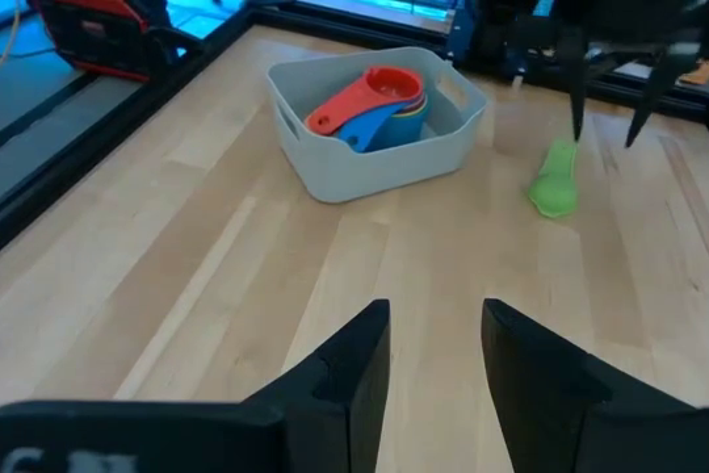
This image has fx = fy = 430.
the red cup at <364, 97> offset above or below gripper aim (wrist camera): up by 4.5 cm
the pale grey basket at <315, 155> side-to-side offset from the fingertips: left by 8.2 cm
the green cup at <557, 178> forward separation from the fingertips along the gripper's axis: 36.2 cm
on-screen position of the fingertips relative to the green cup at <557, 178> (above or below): below
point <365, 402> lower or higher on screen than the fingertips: lower
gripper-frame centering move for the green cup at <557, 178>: right by 16.5 cm, then down by 3.7 cm
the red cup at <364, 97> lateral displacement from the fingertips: left by 4.2 cm
